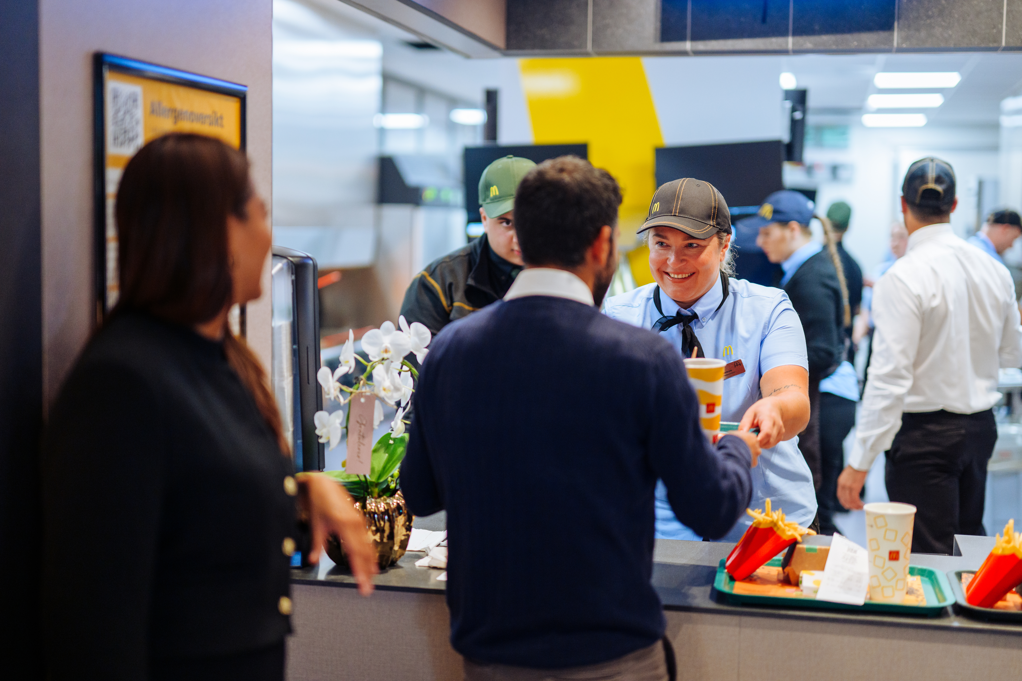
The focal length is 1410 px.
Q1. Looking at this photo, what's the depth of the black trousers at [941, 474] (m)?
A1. About 3.86 m.

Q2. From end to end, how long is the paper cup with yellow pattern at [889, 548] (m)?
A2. About 0.18 m.

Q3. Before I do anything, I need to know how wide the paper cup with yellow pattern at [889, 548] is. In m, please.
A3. About 0.08 m.

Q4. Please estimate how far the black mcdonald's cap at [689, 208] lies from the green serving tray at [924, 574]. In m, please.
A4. About 0.88 m.

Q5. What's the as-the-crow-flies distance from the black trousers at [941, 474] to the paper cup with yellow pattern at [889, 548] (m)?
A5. About 1.46 m.

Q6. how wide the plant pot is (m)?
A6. About 0.17 m.

